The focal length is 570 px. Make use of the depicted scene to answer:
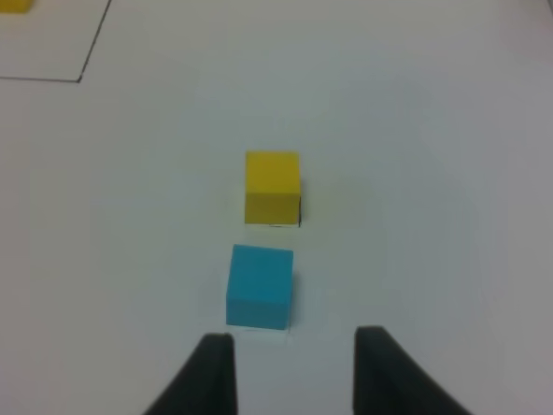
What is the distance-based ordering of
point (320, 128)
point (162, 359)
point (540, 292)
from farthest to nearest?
point (320, 128), point (540, 292), point (162, 359)

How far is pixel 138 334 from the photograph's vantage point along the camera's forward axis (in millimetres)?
372

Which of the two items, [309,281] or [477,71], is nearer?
[309,281]

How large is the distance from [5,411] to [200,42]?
14.99 inches

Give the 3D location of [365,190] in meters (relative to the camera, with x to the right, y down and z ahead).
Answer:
(0.073, -0.014, 0.469)

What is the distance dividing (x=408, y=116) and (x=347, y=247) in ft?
0.546

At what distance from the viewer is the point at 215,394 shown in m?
0.091

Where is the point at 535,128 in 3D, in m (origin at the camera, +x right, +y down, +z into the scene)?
(0.239, -0.073, 0.534)

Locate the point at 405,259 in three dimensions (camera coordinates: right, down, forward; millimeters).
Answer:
(97, 39, 429)

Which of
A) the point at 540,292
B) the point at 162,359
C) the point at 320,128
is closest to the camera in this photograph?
the point at 162,359

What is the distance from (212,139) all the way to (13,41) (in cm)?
22.6

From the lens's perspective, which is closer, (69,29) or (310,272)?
(310,272)

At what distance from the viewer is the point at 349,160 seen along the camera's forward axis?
0.489m

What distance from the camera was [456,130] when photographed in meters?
0.524

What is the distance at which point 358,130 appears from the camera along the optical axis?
1.683 feet

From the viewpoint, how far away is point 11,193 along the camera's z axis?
1.427ft

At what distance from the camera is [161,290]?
39.4 centimetres

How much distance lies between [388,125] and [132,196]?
0.236m

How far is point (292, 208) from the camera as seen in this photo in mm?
425

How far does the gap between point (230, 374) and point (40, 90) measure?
470 millimetres

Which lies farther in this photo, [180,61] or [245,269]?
[180,61]

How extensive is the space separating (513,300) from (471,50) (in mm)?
298

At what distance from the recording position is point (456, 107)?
1.784ft
